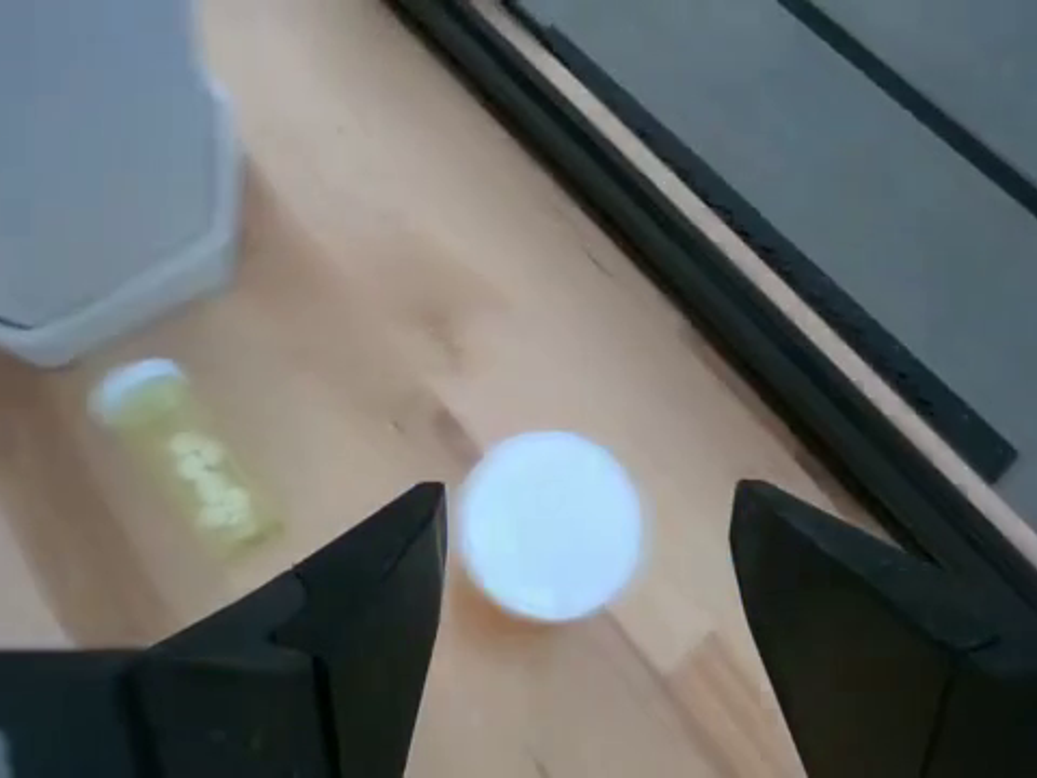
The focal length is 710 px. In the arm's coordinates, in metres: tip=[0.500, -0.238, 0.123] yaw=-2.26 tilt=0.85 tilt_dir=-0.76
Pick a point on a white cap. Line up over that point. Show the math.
White cap: at (549, 495)
Spot straight below the gripper: (557, 589)
Gap right in the image ~ -0.002 m
Gap up in the image ~ 0.022 m
Image right, in the arm's axes = (cos(yaw), sin(yaw)) = (cos(-2.26), sin(-2.26)) = (-0.636, -0.772)
Image up, in the arm's axes = (-sin(yaw), cos(yaw)) = (0.772, -0.636)
Move = gap right * image right + gap up * image up = -0.002 * (-0.636, -0.772) + 0.022 * (0.772, -0.636) = (0.018, -0.012) m
New position = tip + move = (0.500, -0.238) + (0.018, -0.012) = (0.518, -0.250) m
Distance to move = sqrt(0.018**2 + (-0.012)**2) = 0.022 m
Lined up to begin with (within 0.02 m)? 0.022 >= 0.02, so no
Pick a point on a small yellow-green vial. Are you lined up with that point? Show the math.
Small yellow-green vial: at (145, 409)
Spot straight below the gripper: (557, 589)
Gap right in the image ~ -0.127 m
Gap up in the image ~ 0.065 m
Image right, in the arm's axes = (cos(yaw), sin(yaw)) = (cos(-2.26), sin(-2.26)) = (-0.636, -0.772)
Image up, in the arm's axes = (-sin(yaw), cos(yaw)) = (0.772, -0.636)
Move = gap right * image right + gap up * image up = -0.127 * (-0.636, -0.772) + 0.065 * (0.772, -0.636) = (0.131, 0.057) m
New position = tip + move = (0.500, -0.238) + (0.131, 0.057) = (0.631, -0.181) m
Distance to move = sqrt(0.131**2 + 0.057**2) = 0.143 m
Lined up (within 0.02 m)? 0.143 >= 0.02, so no
